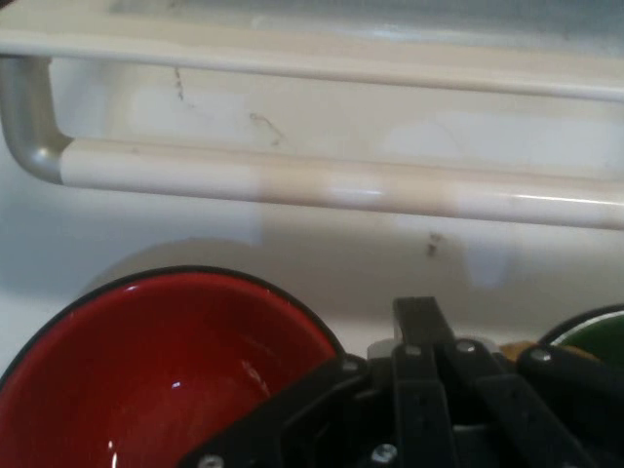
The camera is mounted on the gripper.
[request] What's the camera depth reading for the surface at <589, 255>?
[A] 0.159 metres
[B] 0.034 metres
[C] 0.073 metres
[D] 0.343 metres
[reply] D
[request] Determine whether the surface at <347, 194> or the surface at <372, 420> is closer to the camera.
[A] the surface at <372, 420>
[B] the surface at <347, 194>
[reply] A
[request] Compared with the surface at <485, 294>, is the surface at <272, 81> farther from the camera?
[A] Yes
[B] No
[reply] A
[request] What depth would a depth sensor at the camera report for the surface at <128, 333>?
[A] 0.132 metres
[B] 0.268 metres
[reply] B
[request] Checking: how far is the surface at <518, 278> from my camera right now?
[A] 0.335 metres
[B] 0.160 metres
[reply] A
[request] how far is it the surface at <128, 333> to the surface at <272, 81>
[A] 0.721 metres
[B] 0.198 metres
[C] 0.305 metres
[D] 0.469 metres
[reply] B
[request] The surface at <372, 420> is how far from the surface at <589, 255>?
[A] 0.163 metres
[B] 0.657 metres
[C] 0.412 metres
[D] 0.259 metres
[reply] D
